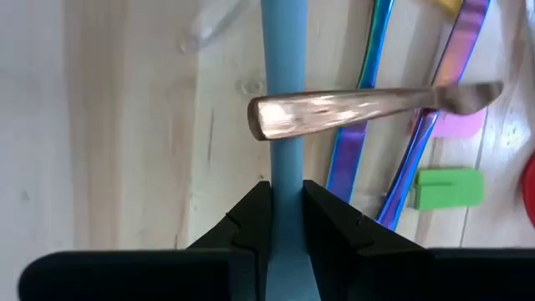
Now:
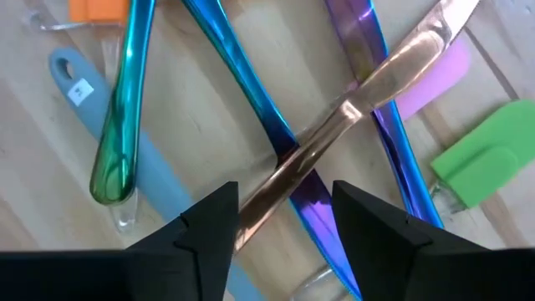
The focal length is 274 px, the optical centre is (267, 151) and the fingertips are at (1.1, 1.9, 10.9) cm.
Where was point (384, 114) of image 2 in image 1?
[423, 123]
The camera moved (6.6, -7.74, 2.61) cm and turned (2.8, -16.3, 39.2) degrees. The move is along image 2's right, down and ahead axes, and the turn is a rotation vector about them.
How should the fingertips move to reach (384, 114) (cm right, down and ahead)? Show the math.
Match in image 1: (423, 123)
Lens distortion: small
With the camera's turn undone = (423, 123) rotated by (-2.8, 16.3, -39.2) degrees = (474, -8)
Parallax in y = -8 - 114 = -122 px
Pixels from centre = -8 - 151 = -159 px
Depth = (focal length * move down - pixels from centre * move ahead) / parallax = (274 * (-7.74) - (-159) * 2.61) / (-122) = (-2120.76 - (-414.99)) / (-122) = -1705.77 / (-122) = 14.0 cm
Right of the camera = (x - centre x) * depth / focal length = (384 - 267) * 14.0 / 274 = 6.0 cm
Down from the camera = (y - centre y) * depth / focal length = (114 - 151) * 14.0 / 274 = -1.9 cm
From the fingertips = (right, down, depth) - fingertips = (6.0, -1.9, 14.0) - (1.1, 1.9, 10.9) = (4.9, -3.8, 3.1) cm
Would the fingertips close on that exact spot? no
